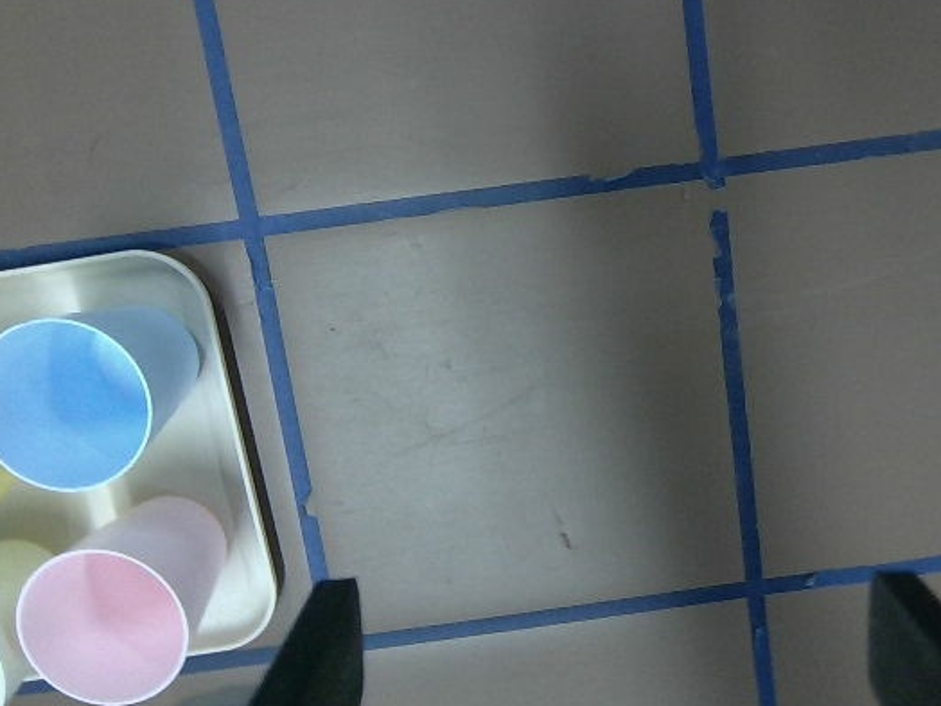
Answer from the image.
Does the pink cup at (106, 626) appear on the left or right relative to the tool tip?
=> left
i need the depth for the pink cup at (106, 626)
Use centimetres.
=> 38.3 cm
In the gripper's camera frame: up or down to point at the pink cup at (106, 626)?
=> down
